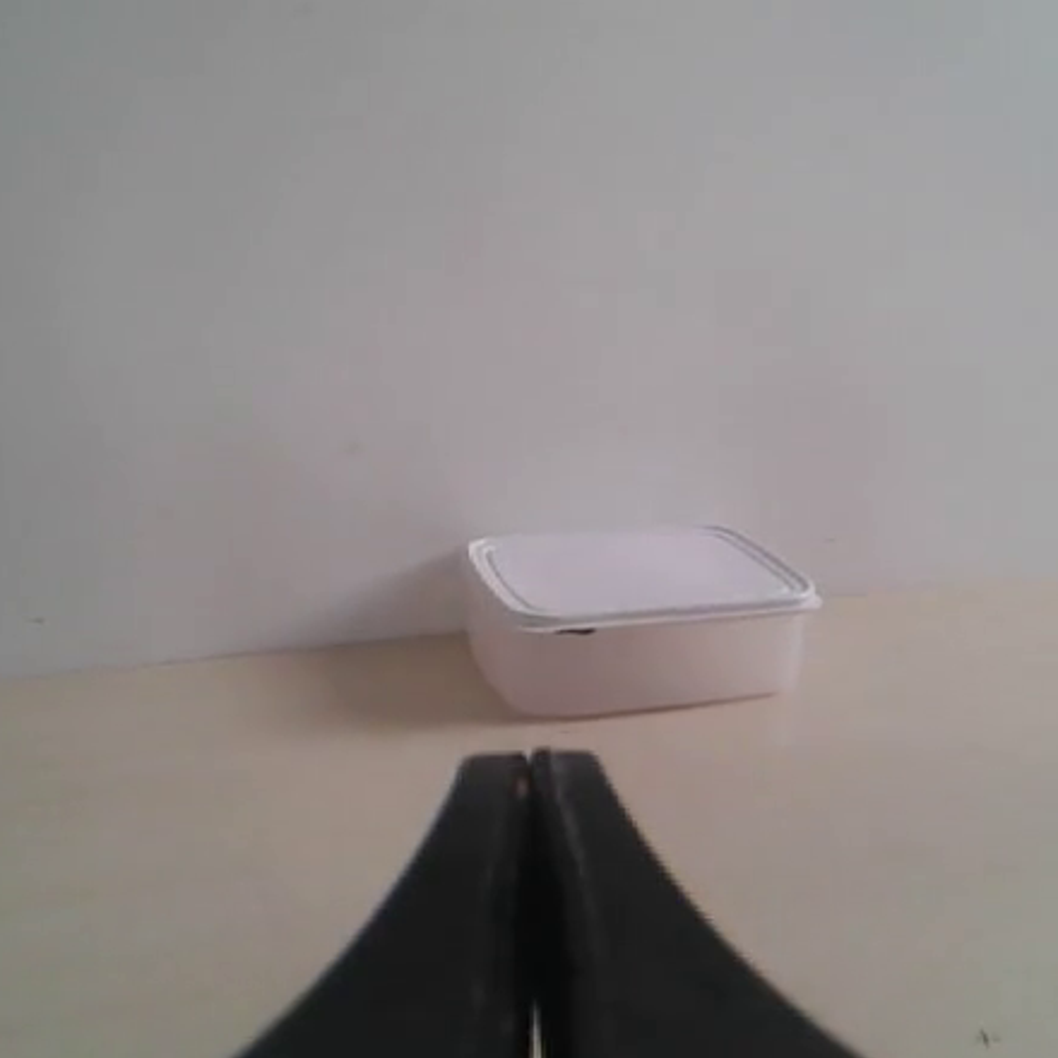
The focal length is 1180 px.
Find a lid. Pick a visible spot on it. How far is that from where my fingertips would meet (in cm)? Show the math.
Where the fingertips would meet: pixel (533, 839), depth ≈ 12.0 cm
Lid: pixel (652, 575), depth ≈ 66.7 cm
Ahead = object depth - fingertip depth = 66.7 - 12.0 = 54.7 cm
Right of the fingertips ≈ 7.5 cm
Down from the fingertips ≈ -0.2 cm
Distance = √(ahead² + right² + down²) = √(54.7² + 7.5² + (-0.2)²) = 55.2 cm
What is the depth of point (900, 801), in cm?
56.7
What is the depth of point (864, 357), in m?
0.749
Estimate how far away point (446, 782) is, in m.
0.569
